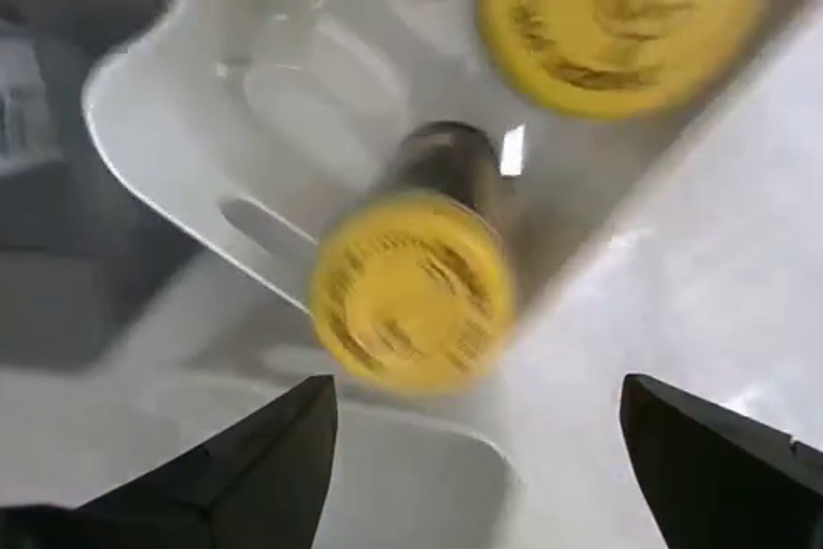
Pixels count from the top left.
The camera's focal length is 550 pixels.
Does the ray from the fingers go within 0.4 inches of the yellow-lidded spice jar located at (414, 291)? Answer yes or no. No
Please estimate how far the yellow-lidded spice jar located at (414, 291) lies ahead of the gripper tips along its pointing axis. Use a full sentence. Along the gripper's pointing direction, the yellow-lidded spice jar located at (414, 291) lies ahead of the fingertips by 0.8 inches.
